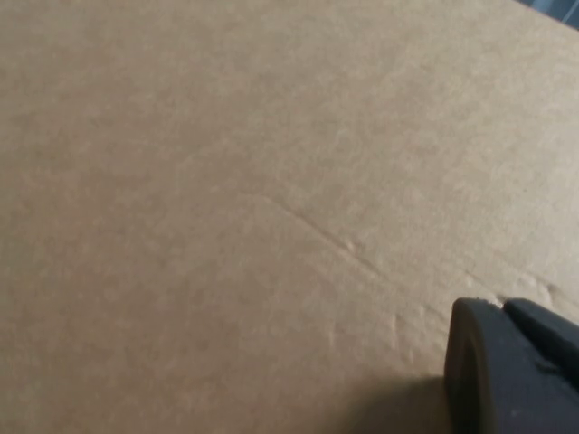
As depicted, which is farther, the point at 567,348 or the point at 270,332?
the point at 270,332

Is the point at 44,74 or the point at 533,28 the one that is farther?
the point at 533,28

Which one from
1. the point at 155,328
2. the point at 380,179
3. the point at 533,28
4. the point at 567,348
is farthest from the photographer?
the point at 533,28

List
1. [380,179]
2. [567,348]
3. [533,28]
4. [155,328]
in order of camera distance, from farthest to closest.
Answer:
[533,28]
[380,179]
[155,328]
[567,348]

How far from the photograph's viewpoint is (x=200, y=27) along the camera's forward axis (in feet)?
0.64

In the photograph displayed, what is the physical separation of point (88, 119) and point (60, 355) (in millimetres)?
72

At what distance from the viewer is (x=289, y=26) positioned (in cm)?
20.6

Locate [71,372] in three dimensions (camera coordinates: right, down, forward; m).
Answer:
(-0.041, 0.029, 0.108)

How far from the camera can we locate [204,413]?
10.8 cm

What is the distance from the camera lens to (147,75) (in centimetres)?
17.2

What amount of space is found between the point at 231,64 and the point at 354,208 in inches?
2.74

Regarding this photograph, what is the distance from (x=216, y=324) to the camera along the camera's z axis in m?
0.12

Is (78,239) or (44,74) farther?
(44,74)

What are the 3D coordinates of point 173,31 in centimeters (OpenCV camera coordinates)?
(-3.8, -6.7, 19.0)

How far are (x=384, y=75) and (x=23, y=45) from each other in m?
0.12

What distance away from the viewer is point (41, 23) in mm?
181

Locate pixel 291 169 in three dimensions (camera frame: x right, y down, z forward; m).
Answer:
(0.002, -0.016, 0.155)

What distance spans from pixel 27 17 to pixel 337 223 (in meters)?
0.13

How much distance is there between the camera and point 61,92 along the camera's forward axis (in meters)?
0.16

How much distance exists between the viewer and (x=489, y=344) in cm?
9.3

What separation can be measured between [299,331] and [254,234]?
0.093 ft

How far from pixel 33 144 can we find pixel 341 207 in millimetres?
83

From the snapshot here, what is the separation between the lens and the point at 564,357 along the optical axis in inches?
3.52
